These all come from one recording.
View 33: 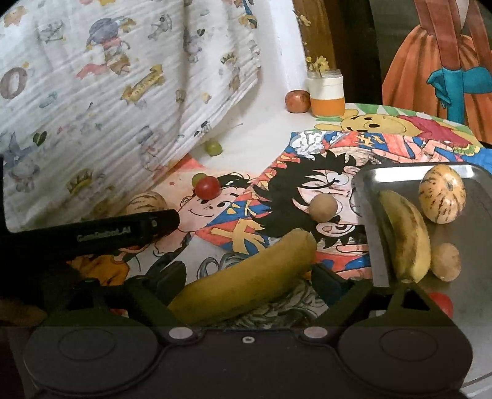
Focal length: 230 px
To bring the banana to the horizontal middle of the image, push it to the left.
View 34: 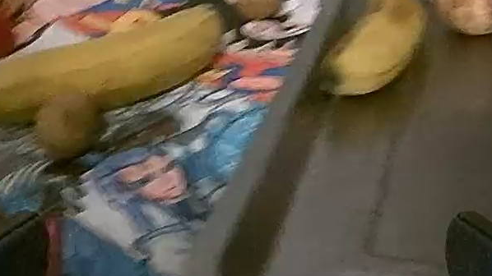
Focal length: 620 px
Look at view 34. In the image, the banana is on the left.
